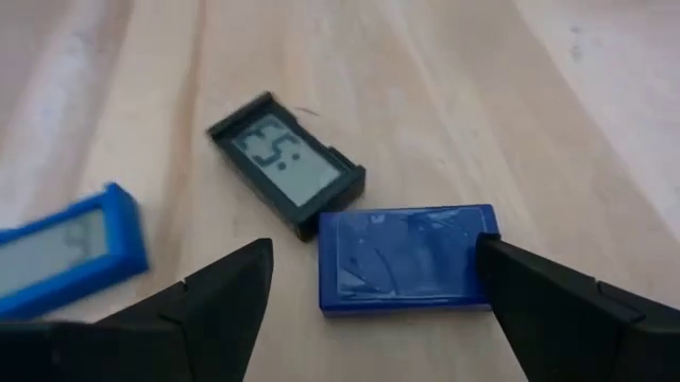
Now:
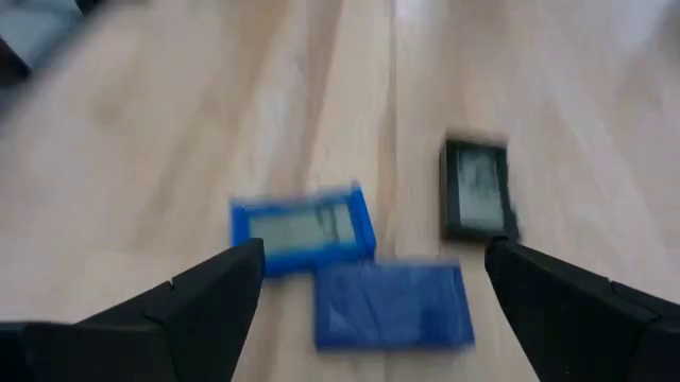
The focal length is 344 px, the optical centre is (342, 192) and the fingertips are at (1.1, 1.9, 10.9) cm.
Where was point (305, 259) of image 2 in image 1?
[43, 292]
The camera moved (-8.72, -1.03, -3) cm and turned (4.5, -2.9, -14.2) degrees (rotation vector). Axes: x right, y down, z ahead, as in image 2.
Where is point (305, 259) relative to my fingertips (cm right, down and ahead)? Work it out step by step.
Same point in image 1: (43, 292)
Lens distortion: small
Corrected for the turn = (43, 292) rotated by (-4.5, 2.9, 14.2) degrees = (50, 243)
Shift in x = 50 - 305 = -255 px
Pixels from centre = 50 - 342 = -292 px
Depth = (focal length * move right - pixels from centre * move ahead) / shift = (344 * (-8.72) - (-292) * (-3)) / (-255) = (-2999.68 - 876) / (-255) = -3875.68 / (-255) = 15.2 cm
Right of the camera = (x - centre x) * depth / focal length = (305 - 342) * 15.2 / 344 = -1.6 cm
Down from the camera = (y - centre y) * depth / focal length = (259 - 192) * 15.2 / 344 = 3.0 cm
From the fingertips = (right, down, depth) - fingertips = (-1.6, 3.0, 15.2) - (1.1, 1.9, 10.9) = (-2.7, 1.1, 4.3) cm
If I closed now, would that point be between the fingertips? no
